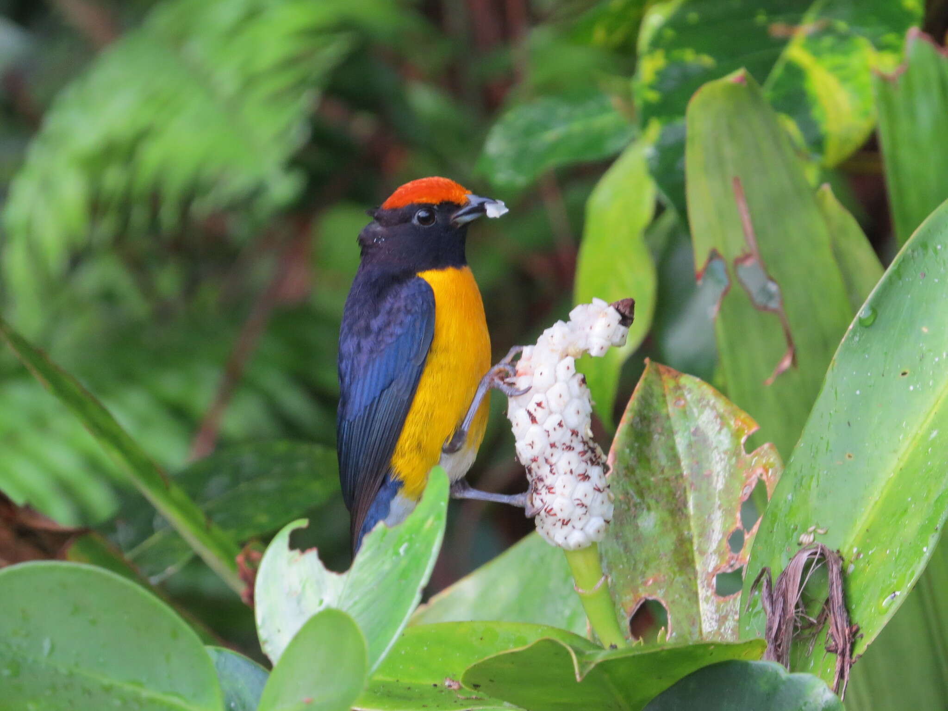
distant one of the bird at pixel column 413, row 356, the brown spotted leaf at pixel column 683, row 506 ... The bird.
